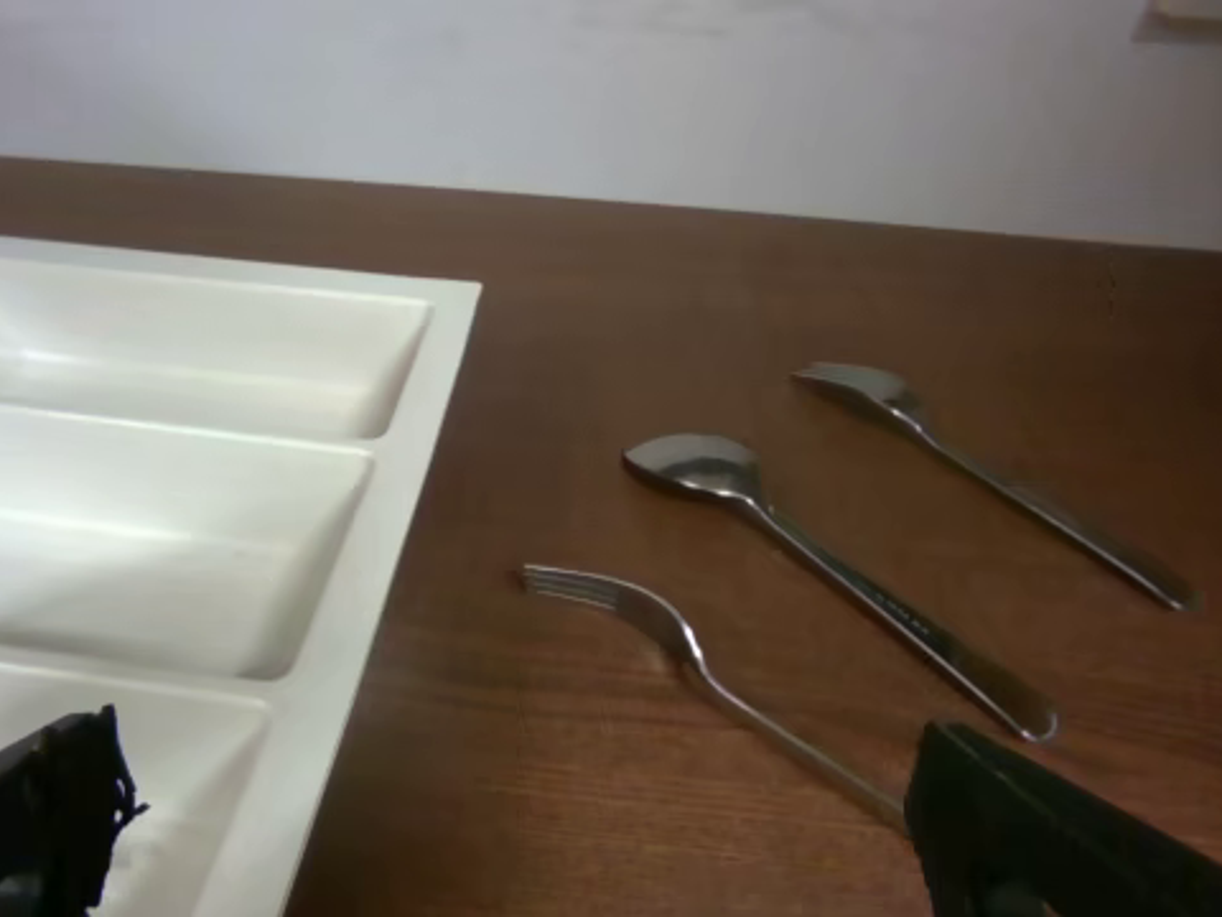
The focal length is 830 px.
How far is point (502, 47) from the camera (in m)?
0.533
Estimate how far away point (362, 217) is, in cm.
55.4
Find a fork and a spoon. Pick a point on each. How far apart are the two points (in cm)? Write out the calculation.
Fork: pixel (864, 385), depth: about 40.3 cm
Spoon: pixel (688, 462), depth: about 35.6 cm
Difference in the image plane: about 10.3 cm
Depth difference = 40.3 - 35.6 = 4.7 cm
Straight-line distance = sqrt(difference in the image plane^2 + depth difference^2) = sqrt(10.3^2 + 4.7^2) = 11.3 cm
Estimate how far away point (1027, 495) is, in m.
0.359
